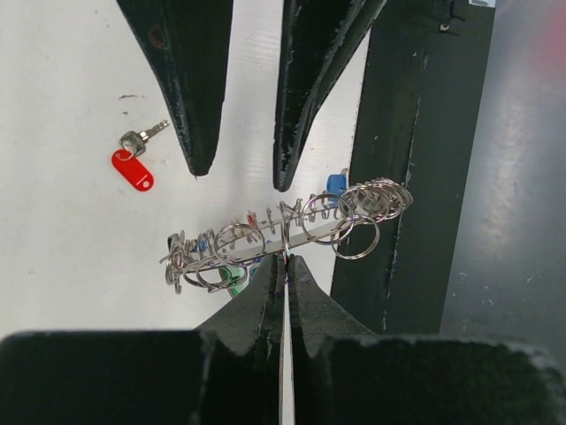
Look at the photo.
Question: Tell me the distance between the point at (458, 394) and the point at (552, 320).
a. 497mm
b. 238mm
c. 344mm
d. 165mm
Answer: a. 497mm

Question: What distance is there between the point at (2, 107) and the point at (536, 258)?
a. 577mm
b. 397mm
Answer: a. 577mm

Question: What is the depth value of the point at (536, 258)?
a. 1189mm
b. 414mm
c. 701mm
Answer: b. 414mm

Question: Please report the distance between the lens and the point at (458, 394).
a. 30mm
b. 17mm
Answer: a. 30mm

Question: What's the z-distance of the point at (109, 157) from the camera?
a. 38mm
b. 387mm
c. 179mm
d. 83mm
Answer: b. 387mm

